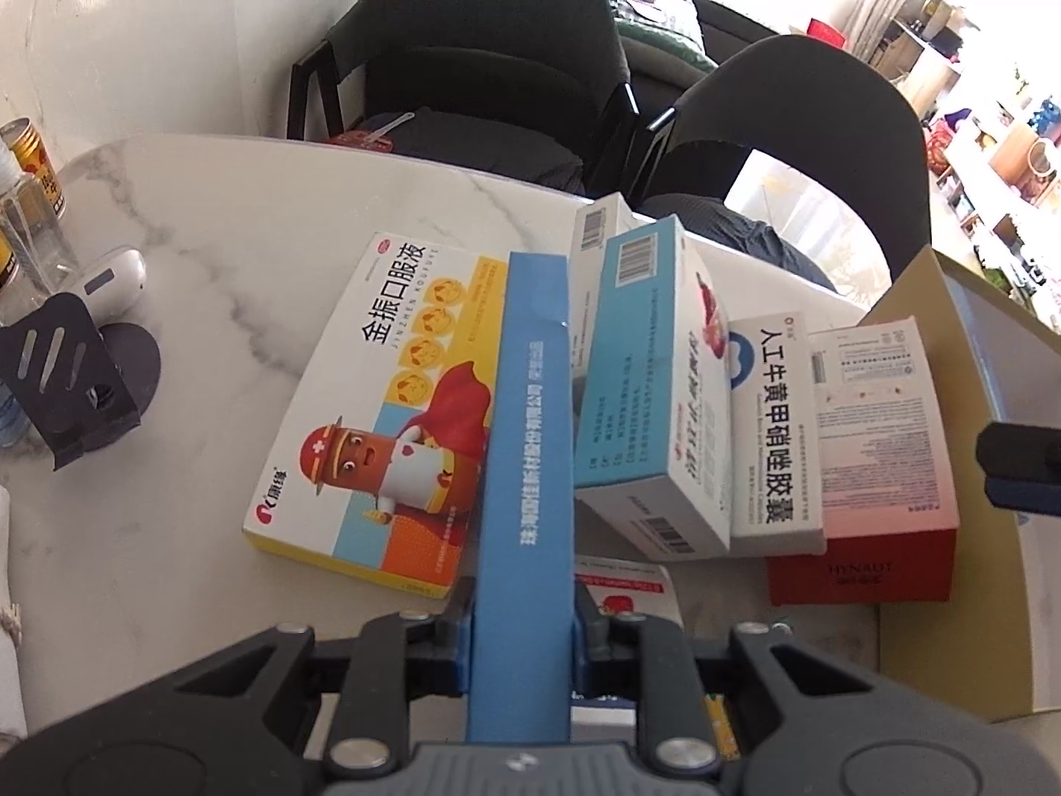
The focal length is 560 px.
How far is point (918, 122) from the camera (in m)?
0.605
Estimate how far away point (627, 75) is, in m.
0.684
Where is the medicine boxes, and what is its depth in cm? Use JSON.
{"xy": [698, 417], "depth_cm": 20.7}
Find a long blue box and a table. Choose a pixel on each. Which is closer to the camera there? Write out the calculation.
Long blue box: pixel (522, 478), depth ≈ 14.7 cm
Table: pixel (145, 538), depth ≈ 22.4 cm
Comparison: 14.7 < 22.4
Closer to the camera: long blue box
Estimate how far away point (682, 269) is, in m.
0.229
